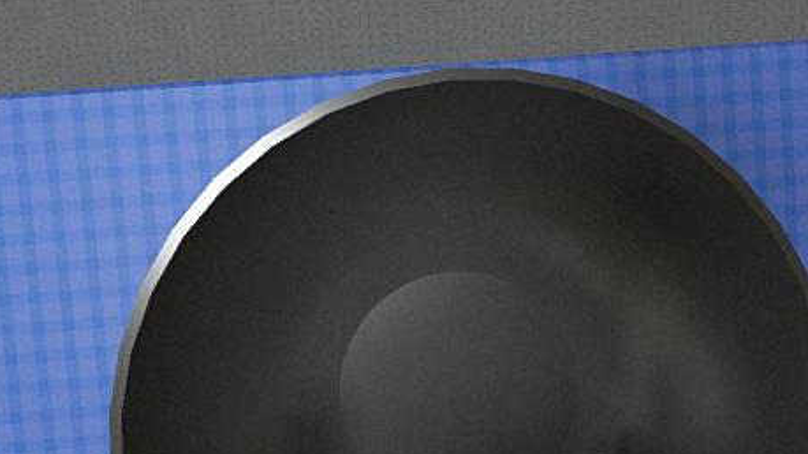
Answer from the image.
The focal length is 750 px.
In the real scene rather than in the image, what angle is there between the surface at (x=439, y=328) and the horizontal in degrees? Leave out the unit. 0
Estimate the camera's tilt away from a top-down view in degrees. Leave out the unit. 3
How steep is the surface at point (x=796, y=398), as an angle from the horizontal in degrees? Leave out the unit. 71
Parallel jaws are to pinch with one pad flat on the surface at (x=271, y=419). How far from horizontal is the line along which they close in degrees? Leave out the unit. 58
